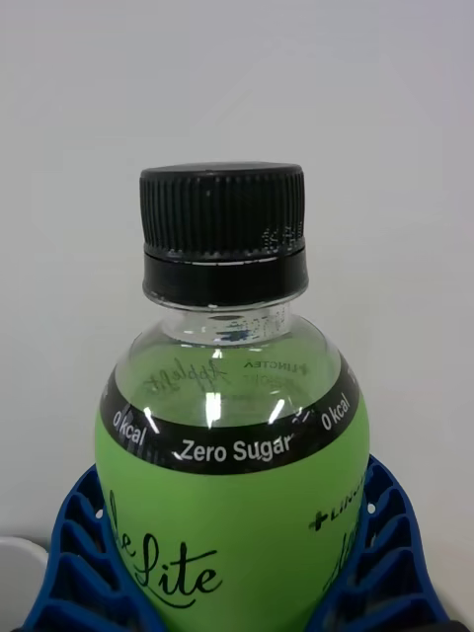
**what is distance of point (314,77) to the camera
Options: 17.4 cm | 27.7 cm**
17.4 cm

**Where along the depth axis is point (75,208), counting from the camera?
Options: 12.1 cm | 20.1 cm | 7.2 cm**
20.1 cm

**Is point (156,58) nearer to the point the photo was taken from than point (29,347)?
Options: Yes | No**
Yes

